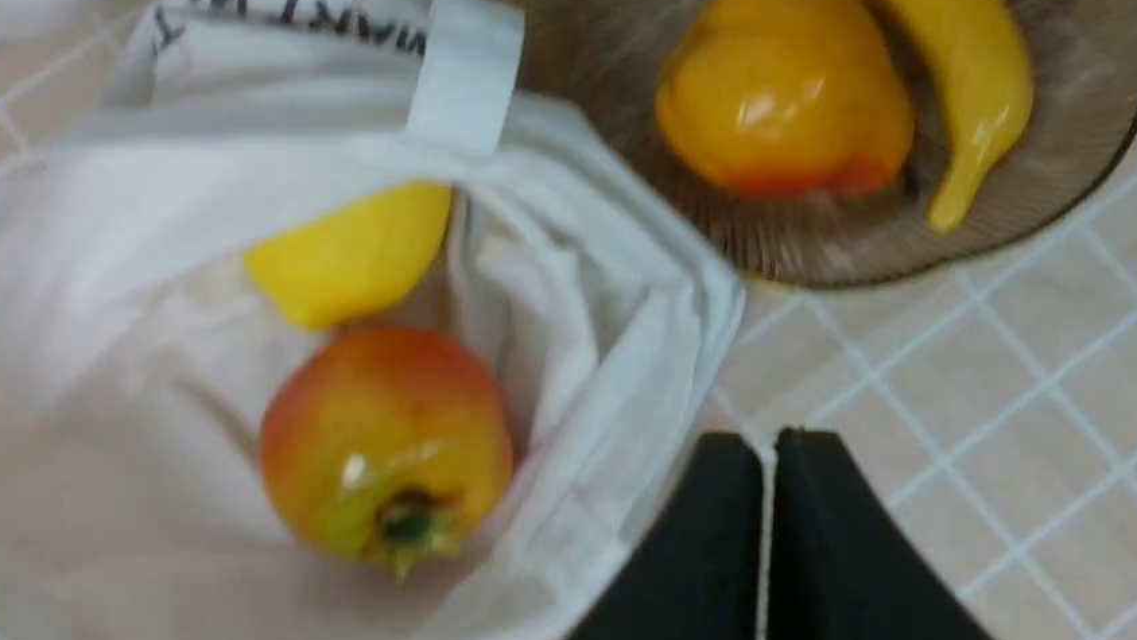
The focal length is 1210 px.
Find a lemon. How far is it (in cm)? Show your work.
Location: (336, 268)
Edge pixels: (271, 298), (448, 221)
Size in pixels = sqrt((448 - 271)**2 + (298 - 221)**2) = 193 px
Actual size ~ 5.9 cm
Distance from the camera = focal length * actual size / size in pixels = 1210 * 5.9 / 193 = 37.0 cm
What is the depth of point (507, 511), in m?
0.376
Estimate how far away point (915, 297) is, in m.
0.431
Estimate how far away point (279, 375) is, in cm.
41.6
